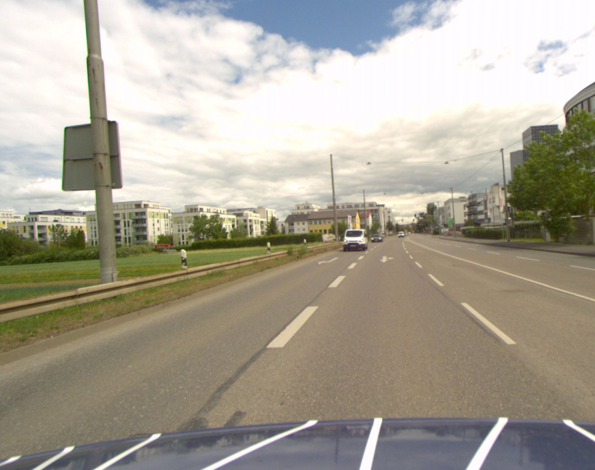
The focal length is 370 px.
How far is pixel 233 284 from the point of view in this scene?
1280cm

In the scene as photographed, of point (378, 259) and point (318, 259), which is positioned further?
point (318, 259)

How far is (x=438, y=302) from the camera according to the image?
8254 mm

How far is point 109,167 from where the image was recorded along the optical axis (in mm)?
9338

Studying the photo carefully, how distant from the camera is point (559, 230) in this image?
2683 centimetres

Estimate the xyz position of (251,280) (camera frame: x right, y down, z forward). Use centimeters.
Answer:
(-148, 167, 1421)

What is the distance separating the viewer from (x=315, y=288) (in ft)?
38.6

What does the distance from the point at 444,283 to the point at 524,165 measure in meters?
23.6

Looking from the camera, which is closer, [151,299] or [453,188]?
[151,299]

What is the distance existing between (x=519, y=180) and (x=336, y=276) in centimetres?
2460

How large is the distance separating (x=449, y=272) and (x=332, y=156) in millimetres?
29790

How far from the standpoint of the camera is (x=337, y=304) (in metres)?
8.96

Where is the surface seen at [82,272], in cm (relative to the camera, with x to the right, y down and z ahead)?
(-2452, 449, 5122)

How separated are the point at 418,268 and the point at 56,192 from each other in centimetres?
1247

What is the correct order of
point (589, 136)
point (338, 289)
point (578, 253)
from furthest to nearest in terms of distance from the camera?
1. point (589, 136)
2. point (578, 253)
3. point (338, 289)

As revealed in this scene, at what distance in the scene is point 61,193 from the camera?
32.2ft

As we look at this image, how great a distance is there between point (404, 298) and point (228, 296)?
515 cm

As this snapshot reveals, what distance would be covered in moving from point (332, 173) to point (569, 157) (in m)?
24.0

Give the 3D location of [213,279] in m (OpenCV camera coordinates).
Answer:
(-2.53, 1.49, 13.07)

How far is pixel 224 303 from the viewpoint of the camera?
1009 centimetres

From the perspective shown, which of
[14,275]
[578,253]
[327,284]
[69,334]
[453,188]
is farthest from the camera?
[453,188]

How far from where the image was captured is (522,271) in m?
12.6
